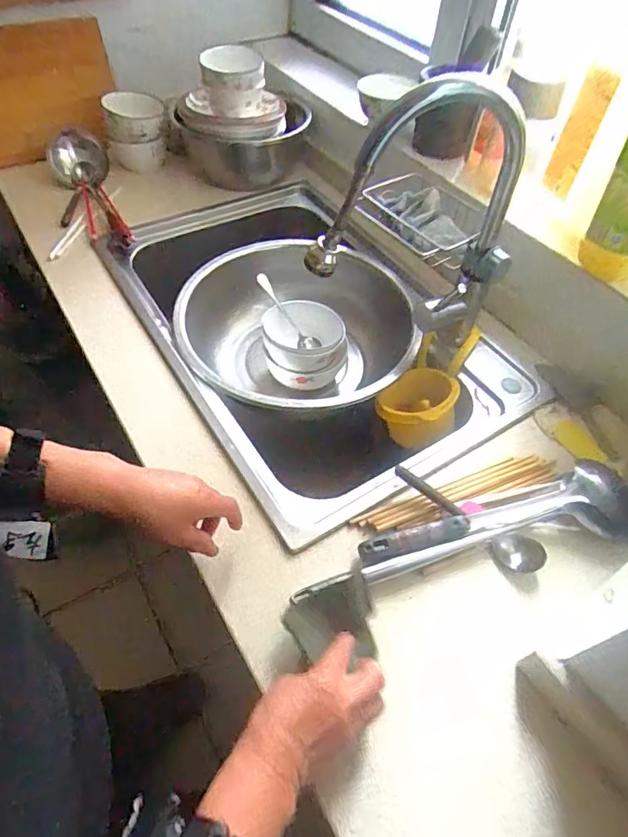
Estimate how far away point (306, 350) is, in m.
0.78
